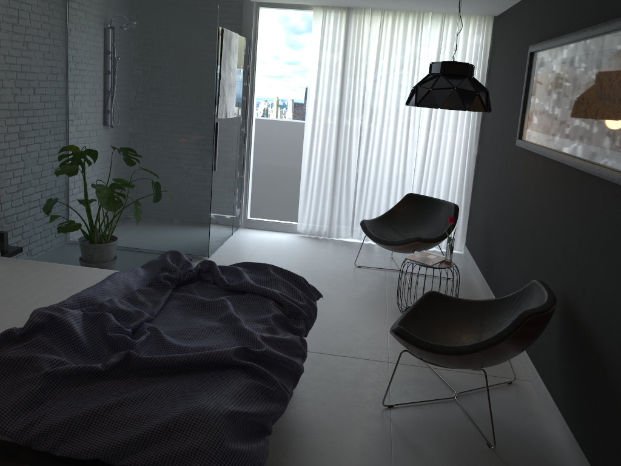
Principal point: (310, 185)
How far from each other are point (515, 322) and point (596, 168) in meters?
0.82

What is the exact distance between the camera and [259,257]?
5.16 meters

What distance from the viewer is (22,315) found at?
2623 mm

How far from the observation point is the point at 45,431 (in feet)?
5.93

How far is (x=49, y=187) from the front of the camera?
4.78 m

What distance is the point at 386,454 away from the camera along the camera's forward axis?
2.49m

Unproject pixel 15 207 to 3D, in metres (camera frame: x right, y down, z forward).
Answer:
(-2.40, 0.18, 4.35)

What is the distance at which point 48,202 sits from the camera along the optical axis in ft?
13.4

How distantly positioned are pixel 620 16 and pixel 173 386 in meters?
2.54

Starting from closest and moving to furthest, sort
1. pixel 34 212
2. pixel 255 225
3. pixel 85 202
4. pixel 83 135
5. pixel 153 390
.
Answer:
pixel 153 390 < pixel 85 202 < pixel 34 212 < pixel 83 135 < pixel 255 225

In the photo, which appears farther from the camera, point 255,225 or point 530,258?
point 255,225

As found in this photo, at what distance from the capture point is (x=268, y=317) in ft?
8.22

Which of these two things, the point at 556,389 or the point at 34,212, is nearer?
the point at 556,389

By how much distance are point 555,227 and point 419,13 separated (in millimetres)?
3099

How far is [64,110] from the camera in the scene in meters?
4.90

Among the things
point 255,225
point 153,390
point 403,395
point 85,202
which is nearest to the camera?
point 153,390

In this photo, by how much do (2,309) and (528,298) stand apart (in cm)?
277

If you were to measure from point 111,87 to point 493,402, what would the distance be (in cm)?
398

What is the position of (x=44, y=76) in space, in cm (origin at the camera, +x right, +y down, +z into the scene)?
(-226, -93, 456)

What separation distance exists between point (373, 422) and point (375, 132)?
3.53 meters

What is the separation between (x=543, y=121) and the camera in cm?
349

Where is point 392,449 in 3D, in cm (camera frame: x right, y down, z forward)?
(39, 124, 252)

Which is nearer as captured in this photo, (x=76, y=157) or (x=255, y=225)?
(x=76, y=157)
